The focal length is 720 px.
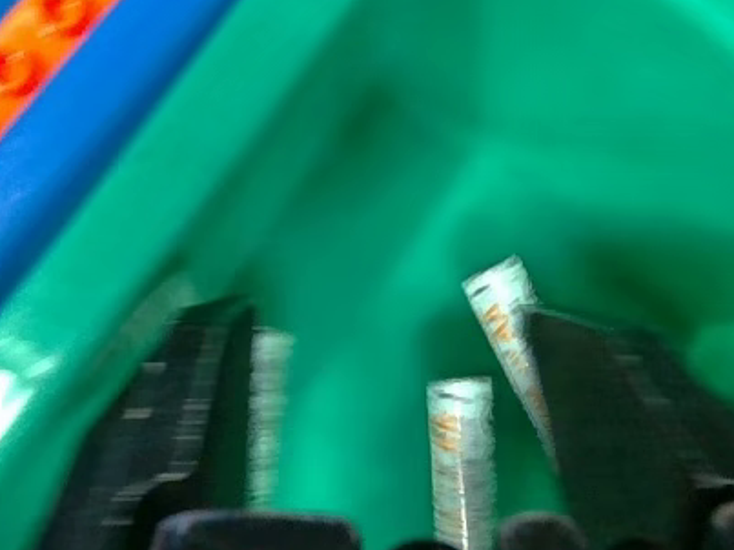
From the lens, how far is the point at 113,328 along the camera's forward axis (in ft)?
0.26

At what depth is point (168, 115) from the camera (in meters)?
0.08

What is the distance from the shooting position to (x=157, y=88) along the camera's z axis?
8.4 cm

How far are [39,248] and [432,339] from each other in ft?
0.28

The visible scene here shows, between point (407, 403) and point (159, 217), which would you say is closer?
point (159, 217)

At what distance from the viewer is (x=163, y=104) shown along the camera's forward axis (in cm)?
8.3

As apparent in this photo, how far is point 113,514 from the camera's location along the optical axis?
60mm

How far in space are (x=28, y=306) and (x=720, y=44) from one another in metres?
0.08

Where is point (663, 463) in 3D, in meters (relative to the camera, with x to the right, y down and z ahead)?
(0.029, 0.018, 0.070)

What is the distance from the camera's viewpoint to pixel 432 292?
147 millimetres

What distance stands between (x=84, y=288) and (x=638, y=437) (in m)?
0.06

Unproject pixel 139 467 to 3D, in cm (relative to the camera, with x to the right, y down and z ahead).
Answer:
(-2.1, 1.7, 6.4)

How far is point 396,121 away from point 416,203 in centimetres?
1.7

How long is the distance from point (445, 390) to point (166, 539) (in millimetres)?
91

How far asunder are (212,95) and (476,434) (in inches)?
3.33

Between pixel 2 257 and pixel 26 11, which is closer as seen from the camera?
pixel 2 257

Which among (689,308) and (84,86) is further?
(689,308)

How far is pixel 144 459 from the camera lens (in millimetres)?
64

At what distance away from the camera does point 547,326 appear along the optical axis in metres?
0.11

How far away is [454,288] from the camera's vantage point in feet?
0.48

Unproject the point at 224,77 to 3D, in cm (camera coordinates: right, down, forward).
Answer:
(-1.6, -2.3, 8.3)
